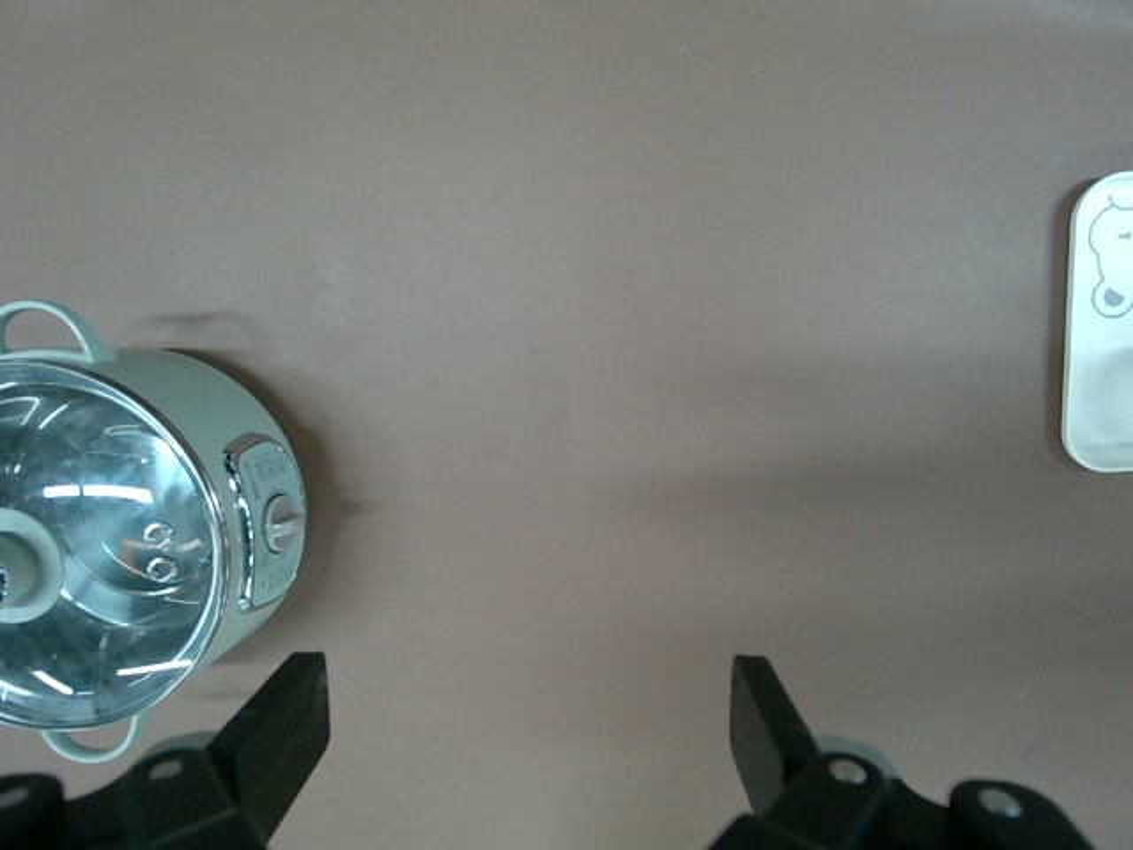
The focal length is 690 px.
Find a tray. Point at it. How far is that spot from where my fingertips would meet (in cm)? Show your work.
Where the fingertips would meet: at (529, 692), depth ≈ 16.4 cm
Tray: at (1102, 390), depth ≈ 52.4 cm
Forward = object depth − fingertip depth = 52.4 − 16.4 = 36.0 cm
Right of the fingertips ≈ 41.8 cm
Down from the fingertips ≈ -9.5 cm
Straight-line distance = √(forward² + right² + down²) = √(36.0² + 41.8² + (-9.5)²) = 56.0 cm
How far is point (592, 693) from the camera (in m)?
0.574
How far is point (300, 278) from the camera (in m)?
0.538
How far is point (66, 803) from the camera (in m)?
0.106
